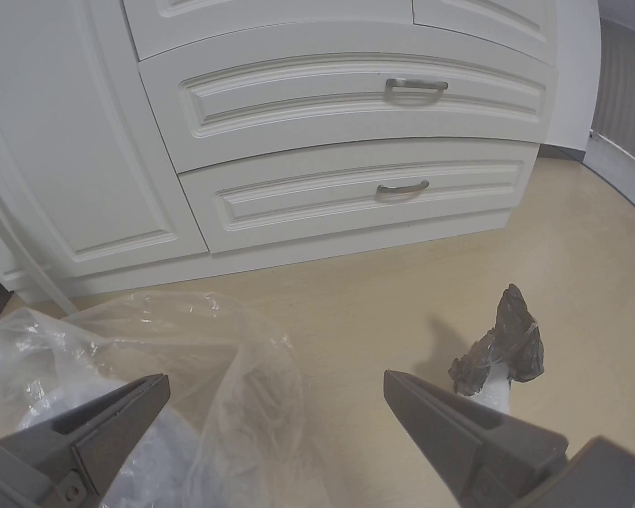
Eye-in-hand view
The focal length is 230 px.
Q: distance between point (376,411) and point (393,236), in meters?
Approx. 0.366 m
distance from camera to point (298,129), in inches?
Approx. 13.0 in
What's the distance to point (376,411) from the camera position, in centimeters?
Approx. 30.7 cm
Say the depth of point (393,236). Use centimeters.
Approx. 54.2 cm
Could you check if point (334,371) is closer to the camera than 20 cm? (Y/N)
N
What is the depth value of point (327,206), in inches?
Approx. 17.5 in
